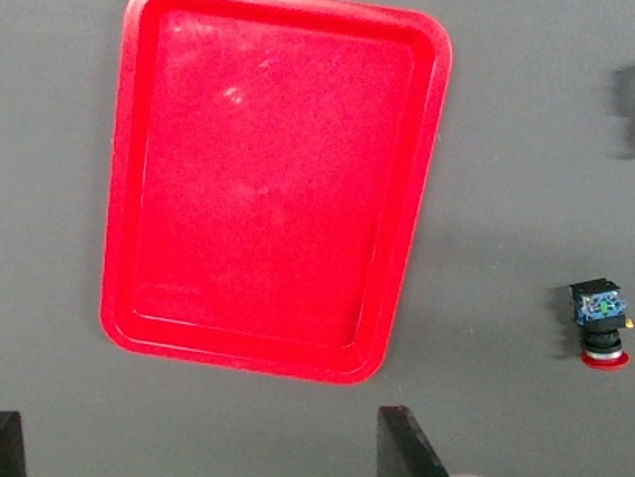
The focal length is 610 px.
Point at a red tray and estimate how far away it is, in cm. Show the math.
Location: (276, 182)
Endpoints: (111, 159), (422, 204)
Span in pixels = sqrt((422 - 111)^2 + (204 - 159)^2) = 314 px
Real span ≈ 26.9 cm
Depth = focal length * real span / span in pixels = 610 * 26.9 / 314 = 52.3 cm
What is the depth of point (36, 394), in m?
0.62
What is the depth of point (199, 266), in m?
0.57
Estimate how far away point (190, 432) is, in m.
0.62
